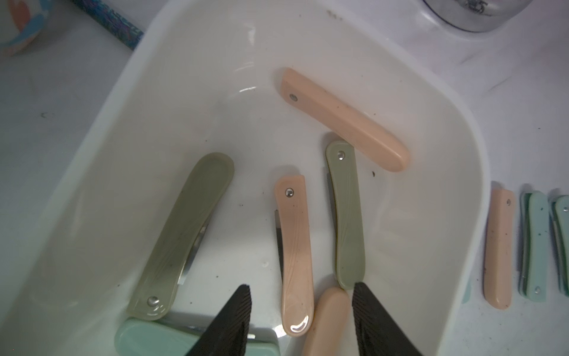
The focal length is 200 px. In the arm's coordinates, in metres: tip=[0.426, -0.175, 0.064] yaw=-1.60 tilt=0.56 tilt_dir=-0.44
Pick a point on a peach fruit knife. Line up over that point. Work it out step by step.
Peach fruit knife: at (294, 256)
Where the gripper would land: (281, 264)
Offset right in the picture ≈ 0.009 m
Offset up in the picture ≈ 0.004 m
Picture right, in the arm's axes = (cos(yaw), sin(yaw)) = (cos(-1.60), sin(-1.60)) = (-0.029, -1.000)
Picture up, in the arm's axes = (-sin(yaw), cos(yaw)) = (1.000, -0.029)
Move = offset right × picture right + offset up × picture up = 0.009 × (-0.029, -1.000) + 0.004 × (1.000, -0.029) = (0.004, -0.009) m
Goal = tip + move = (0.426, -0.175) + (0.004, -0.009) = (0.430, -0.184) m
Length of the move = √(0.004² + (-0.009)²) = 0.010 m
Lined up before moving (within 0.02 m)? 0.010 < 0.02, so yes
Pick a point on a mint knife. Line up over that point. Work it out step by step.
Mint knife: at (147, 337)
Where the gripper would land: (281, 264)
Offset right in the picture ≈ -0.075 m
Offset up in the picture ≈ -0.031 m
Picture right, in the arm's axes = (cos(yaw), sin(yaw)) = (cos(-1.60), sin(-1.60)) = (-0.029, -1.000)
Picture up, in the arm's axes = (-sin(yaw), cos(yaw)) = (1.000, -0.029)
Move = offset right × picture right + offset up × picture up = -0.075 × (-0.029, -1.000) + (-0.031) × (1.000, -0.029) = (-0.029, 0.076) m
Goal = tip + move = (0.426, -0.175) + (-0.029, 0.076) = (0.397, -0.099) m
Length of the move = √((-0.029)² + 0.076²) = 0.081 m
Lined up before moving (within 0.02 m)? 0.081 ≥ 0.02, so no
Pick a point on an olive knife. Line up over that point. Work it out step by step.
Olive knife: at (346, 215)
Where the gripper would land: (281, 264)
Offset right in the picture ≈ 0.045 m
Offset up in the picture ≈ 0.028 m
Picture right, in the arm's axes = (cos(yaw), sin(yaw)) = (cos(-1.60), sin(-1.60)) = (-0.029, -1.000)
Picture up, in the arm's axes = (-sin(yaw), cos(yaw)) = (1.000, -0.029)
Move = offset right × picture right + offset up × picture up = 0.045 × (-0.029, -1.000) + 0.028 × (1.000, -0.029) = (0.027, -0.046) m
Goal = tip + move = (0.426, -0.175) + (0.027, -0.046) = (0.453, -0.221) m
Length of the move = √(0.027² + (-0.046)²) = 0.053 m
Lined up before moving (within 0.02 m)? 0.053 ≥ 0.02, so no
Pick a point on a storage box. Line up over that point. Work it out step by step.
Storage box: at (455, 154)
Where the gripper would land: (281, 264)
Offset right in the picture ≈ 0.088 m
Offset up in the picture ≈ 0.064 m
Picture right, in the arm's axes = (cos(yaw), sin(yaw)) = (cos(-1.60), sin(-1.60)) = (-0.029, -1.000)
Picture up, in the arm's axes = (-sin(yaw), cos(yaw)) = (1.000, -0.029)
Move = offset right × picture right + offset up × picture up = 0.088 × (-0.029, -1.000) + 0.064 × (1.000, -0.029) = (0.061, -0.090) m
Goal = tip + move = (0.426, -0.175) + (0.061, -0.090) = (0.487, -0.265) m
Length of the move = √(0.061² + (-0.090)²) = 0.109 m
Lined up before moving (within 0.02 m)? 0.109 ≥ 0.02, so no
